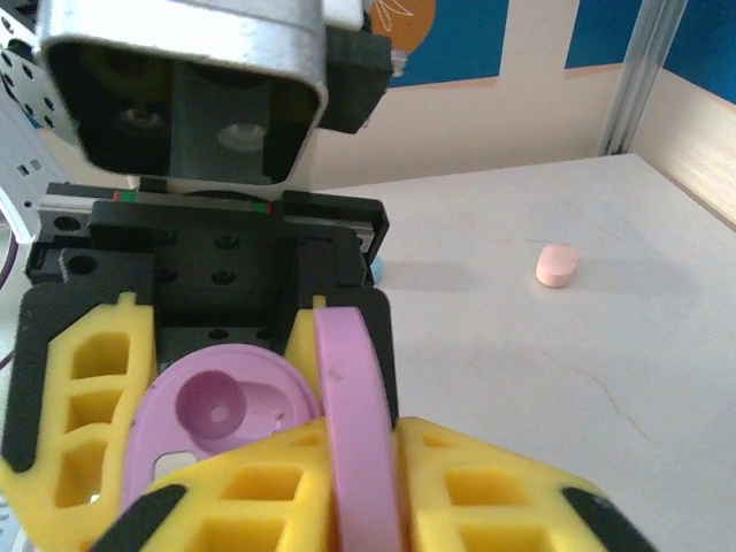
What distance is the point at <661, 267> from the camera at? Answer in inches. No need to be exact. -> 22 in
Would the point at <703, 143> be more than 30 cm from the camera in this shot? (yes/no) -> yes
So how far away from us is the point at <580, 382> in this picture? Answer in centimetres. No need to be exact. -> 43 cm
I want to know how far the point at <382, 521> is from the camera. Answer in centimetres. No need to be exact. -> 6 cm
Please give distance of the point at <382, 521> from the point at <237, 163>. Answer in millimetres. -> 72 mm
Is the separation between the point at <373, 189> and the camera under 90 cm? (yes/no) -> yes
